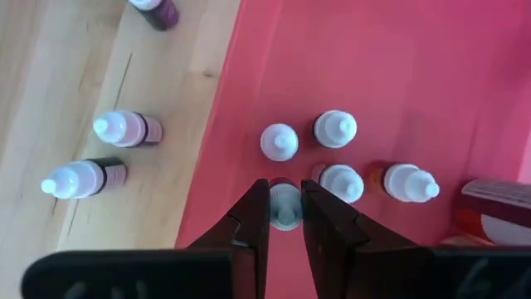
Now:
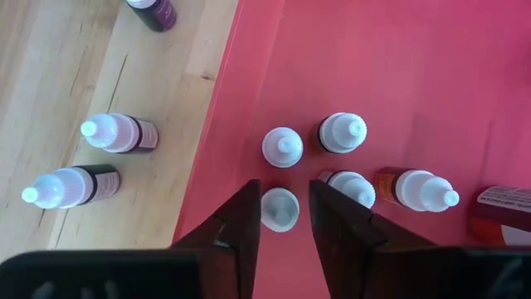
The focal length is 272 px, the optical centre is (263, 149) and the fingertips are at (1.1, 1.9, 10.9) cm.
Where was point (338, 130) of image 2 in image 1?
[330, 128]
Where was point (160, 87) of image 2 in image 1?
[164, 84]
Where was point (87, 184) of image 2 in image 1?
[98, 176]
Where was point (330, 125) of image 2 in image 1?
[323, 123]
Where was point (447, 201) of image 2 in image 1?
[429, 192]
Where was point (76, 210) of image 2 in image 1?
[87, 200]
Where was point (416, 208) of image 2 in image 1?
[402, 198]
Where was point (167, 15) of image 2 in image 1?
[170, 16]
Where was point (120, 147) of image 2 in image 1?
[128, 142]
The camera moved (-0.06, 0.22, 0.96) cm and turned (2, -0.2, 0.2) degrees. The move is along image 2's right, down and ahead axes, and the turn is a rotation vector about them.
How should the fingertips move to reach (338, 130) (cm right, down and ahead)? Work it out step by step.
In image 1: (330, 128)
Lens distortion: small
Corrected for the turn = (330, 128) rotated by (-2, 0.2, -0.2) degrees = (331, 137)
Shift in x = 331 - 338 = -7 px, too small to triangulate
Estimated depth: about 10.9 cm
Right of the camera = (x - centre x) * depth / focal length = (338 - 263) * 10.9 / 272 = 3.0 cm
Down from the camera = (y - centre y) * depth / focal length = (130 - 149) * 10.9 / 272 = -0.8 cm
Offset = (right, down, depth) - fingertips = (3.0, -0.8, 10.9) - (1.1, 1.9, 10.9) = (1.9, -2.7, 0.0) cm
Is that point where the fingertips would close? no
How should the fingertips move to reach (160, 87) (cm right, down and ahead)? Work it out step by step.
In image 1: (164, 84)
Lens distortion: small
Corrected for the turn = (164, 84) rotated by (-2, 0.2, -0.2) degrees = (166, 94)
Shift in y = 94 - 87 = 7 px, too small to triangulate
Estimated depth: about 15.1 cm
Right of the camera = (x - centre x) * depth / focal length = (160 - 263) * 15.1 / 272 = -5.7 cm
Down from the camera = (y - centre y) * depth / focal length = (87 - 149) * 15.1 / 272 = -3.4 cm
Offset = (right, down, depth) - fingertips = (-5.7, -3.4, 15.1) - (1.1, 1.9, 10.9) = (-6.8, -5.3, 4.2) cm
Is that point where the fingertips would close? no
